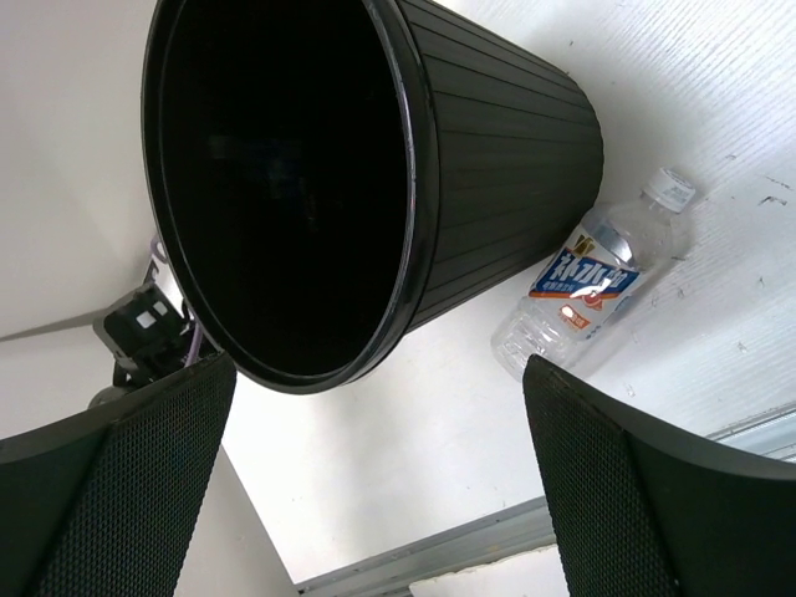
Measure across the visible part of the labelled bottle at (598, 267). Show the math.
Real size ≈ 19.8 cm
Edges: (504, 367), (683, 179)
Size in pixels = √((683 − 504)² + (367 − 179)²) = 260 px
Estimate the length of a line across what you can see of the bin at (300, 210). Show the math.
Real size ≈ 32.8 cm
Edges: (151, 196), (595, 196)
Size in pixels = 595 − 151 = 444 px
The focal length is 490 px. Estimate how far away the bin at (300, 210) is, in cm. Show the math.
Distance from the camera = focal length × real size ÷ size in pixels = 490 × 32.8 ÷ 444 = 36.2 cm
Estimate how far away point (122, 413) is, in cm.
9.4
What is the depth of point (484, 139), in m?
0.227
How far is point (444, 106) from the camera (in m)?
0.203
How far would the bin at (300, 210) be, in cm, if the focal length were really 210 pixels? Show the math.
Distance from the camera = focal length × real size ÷ size in pixels = 210 × 32.8 ÷ 444 = 15.5 cm
